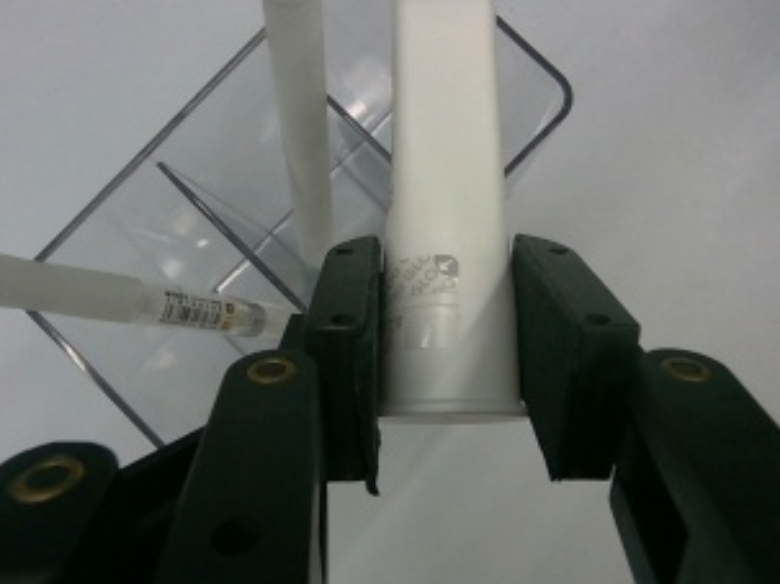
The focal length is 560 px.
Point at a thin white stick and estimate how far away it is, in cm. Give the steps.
Position in the image: (299, 127)
Edge pixels: (282, 134), (329, 131)
Span in pixels = sqrt((329 - 282)^2 + (134 - 131)^2) = 47 px
True span: about 1.2 cm
Distance = focal length * true span / span in pixels = 560 * 1.2 / 47 = 14.3 cm
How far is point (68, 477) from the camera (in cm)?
6.1
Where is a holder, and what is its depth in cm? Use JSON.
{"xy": [541, 81], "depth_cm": 22.7}
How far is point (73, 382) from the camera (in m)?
0.227
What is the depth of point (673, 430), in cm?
6.6
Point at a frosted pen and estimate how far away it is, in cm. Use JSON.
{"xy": [42, 284], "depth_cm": 11.9}
